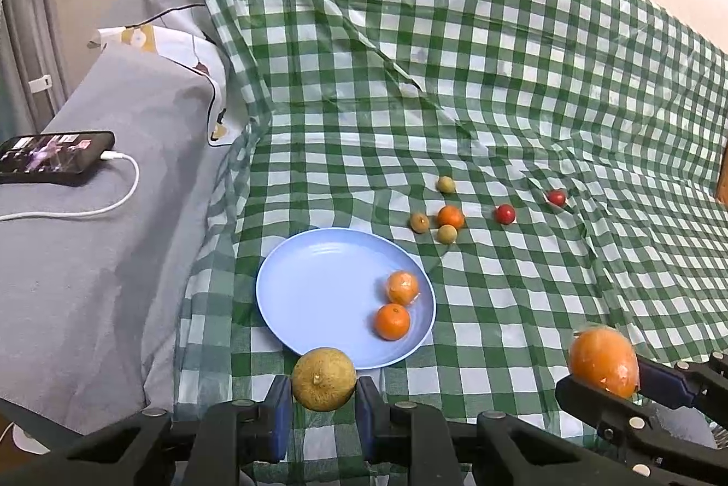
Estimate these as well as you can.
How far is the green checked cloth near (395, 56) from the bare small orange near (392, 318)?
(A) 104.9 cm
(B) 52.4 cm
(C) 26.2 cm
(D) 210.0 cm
B

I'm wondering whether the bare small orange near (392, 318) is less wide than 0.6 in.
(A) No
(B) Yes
A

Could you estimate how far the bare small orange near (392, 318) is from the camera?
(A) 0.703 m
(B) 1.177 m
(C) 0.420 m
C

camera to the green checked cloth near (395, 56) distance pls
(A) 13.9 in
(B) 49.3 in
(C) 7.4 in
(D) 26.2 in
D

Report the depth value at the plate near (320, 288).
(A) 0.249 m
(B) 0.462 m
B

